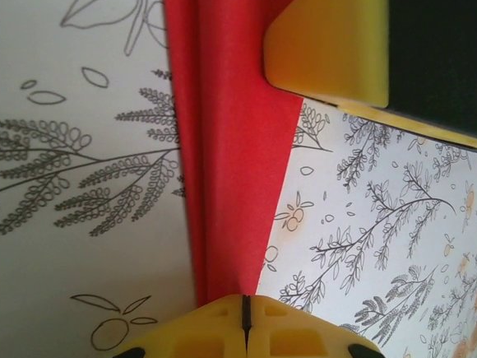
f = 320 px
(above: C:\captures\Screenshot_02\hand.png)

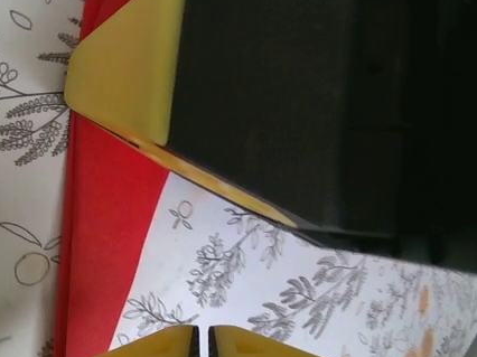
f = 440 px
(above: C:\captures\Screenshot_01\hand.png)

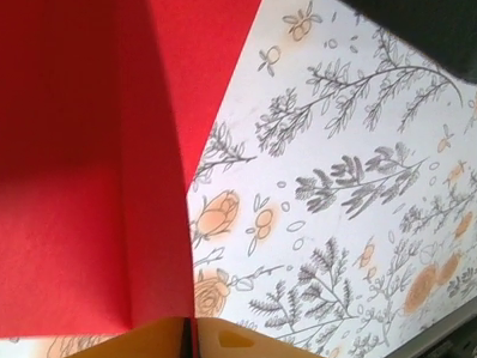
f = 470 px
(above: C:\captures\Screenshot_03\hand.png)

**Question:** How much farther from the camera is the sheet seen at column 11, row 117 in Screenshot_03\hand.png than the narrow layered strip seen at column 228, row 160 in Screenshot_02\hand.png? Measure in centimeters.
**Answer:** 2.3 cm

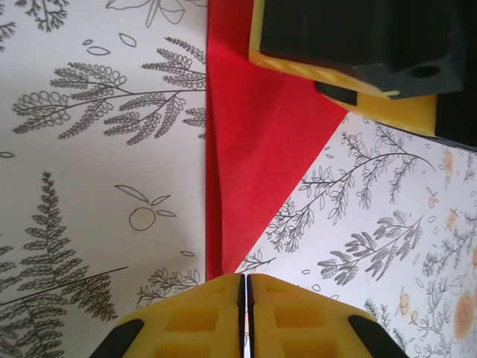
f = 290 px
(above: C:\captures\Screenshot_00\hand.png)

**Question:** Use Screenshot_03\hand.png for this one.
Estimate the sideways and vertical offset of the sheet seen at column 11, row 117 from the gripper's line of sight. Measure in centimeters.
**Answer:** 4.2 cm left, 3.4 cm up

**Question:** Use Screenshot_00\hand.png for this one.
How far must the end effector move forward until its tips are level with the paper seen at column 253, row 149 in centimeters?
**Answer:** approx. 4.4 cm

